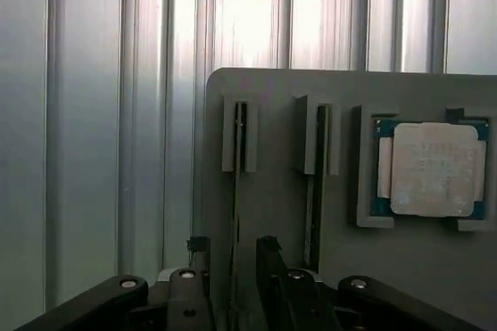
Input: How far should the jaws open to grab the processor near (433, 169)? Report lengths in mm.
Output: I'd put it at 50 mm.
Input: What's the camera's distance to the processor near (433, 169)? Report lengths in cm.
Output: 15.9 cm from the camera.
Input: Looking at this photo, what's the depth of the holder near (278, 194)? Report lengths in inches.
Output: I'd say 6.9 in.
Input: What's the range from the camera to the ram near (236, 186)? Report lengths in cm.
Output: Roughly 15.7 cm from the viewpoint.
